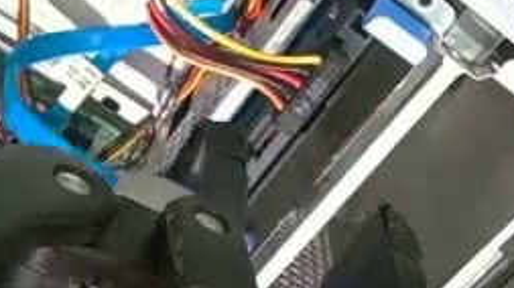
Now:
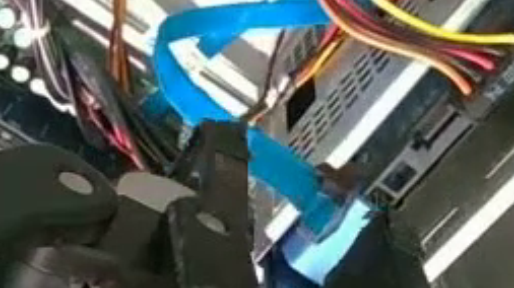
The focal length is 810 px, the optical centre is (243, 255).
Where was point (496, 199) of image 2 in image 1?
[325, 203]
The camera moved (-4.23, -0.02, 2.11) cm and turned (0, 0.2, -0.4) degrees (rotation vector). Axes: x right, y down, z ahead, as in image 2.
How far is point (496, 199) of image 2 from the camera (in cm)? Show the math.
In image 1: (325, 203)
Lens distortion: small
Corrected for the turn = (325, 203) rotated by (0, -0.2, 0.4) degrees = (323, 204)
Disparity in x = 323 - 496 = -173 px
Pixels from centre = 323 - 243 = 80 px
Depth = (focal length · move right - pixels from centre · move ahead) / disparity = (810 · (-4.23) - 80 · 2.11) / (-173) = (-3426.3 - 168.8) / (-173) = -3595.1 / (-173) = 20.8 cm
